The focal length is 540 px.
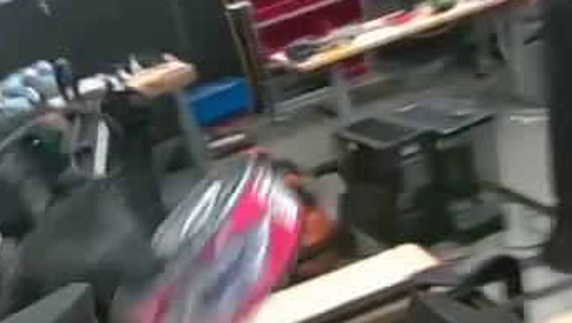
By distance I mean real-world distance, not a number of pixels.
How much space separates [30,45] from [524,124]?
10.864 feet

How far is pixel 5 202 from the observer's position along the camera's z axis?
0.274m

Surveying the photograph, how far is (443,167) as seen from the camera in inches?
90.89

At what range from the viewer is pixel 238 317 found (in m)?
0.194

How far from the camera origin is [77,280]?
25.1cm

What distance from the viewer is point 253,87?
163.69 inches

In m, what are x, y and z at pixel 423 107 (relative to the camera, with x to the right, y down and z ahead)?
(0.594, -0.231, 2.529)

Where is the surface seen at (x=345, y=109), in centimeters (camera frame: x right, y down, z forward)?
(34.4, -31.1, 342.1)

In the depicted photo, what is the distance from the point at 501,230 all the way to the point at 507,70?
1.705m

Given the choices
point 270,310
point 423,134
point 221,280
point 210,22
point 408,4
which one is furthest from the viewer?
point 210,22

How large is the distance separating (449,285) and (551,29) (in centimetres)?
136.2

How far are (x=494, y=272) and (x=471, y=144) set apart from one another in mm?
1587

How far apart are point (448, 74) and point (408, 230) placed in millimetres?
1720

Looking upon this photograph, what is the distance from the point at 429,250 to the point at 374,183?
0.368 meters

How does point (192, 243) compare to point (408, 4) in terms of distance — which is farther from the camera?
point (408, 4)

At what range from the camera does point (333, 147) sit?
101.96 inches

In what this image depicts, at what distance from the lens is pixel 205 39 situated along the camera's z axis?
4006 millimetres

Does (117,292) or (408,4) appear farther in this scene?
(408,4)

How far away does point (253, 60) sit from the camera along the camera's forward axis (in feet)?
13.587

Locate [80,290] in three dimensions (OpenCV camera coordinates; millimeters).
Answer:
(-38, 24, 94)

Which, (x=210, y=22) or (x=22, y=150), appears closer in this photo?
(x=22, y=150)

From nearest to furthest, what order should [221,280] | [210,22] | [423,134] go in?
[221,280] < [423,134] < [210,22]

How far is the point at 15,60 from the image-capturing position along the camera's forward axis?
12.402ft
